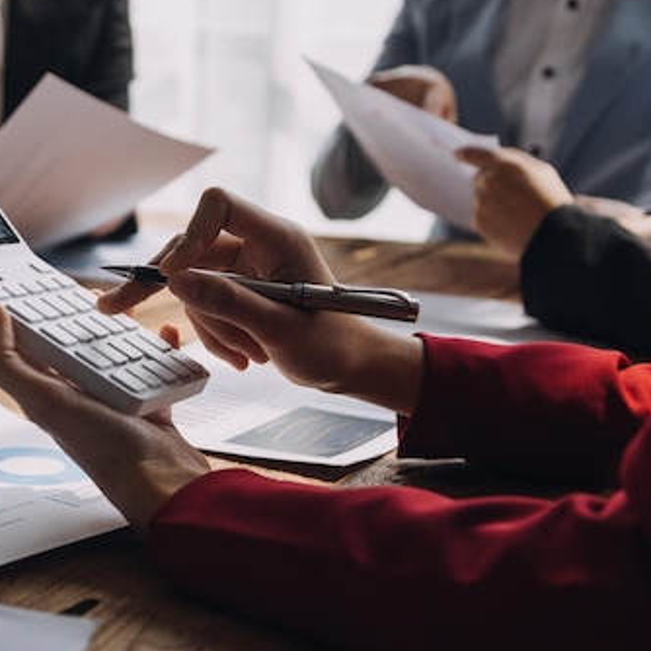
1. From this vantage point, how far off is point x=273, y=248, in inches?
42 inches
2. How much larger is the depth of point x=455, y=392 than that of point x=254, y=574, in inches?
8 inches
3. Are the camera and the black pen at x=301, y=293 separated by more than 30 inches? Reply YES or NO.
YES
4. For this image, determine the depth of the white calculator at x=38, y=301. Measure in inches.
38 inches
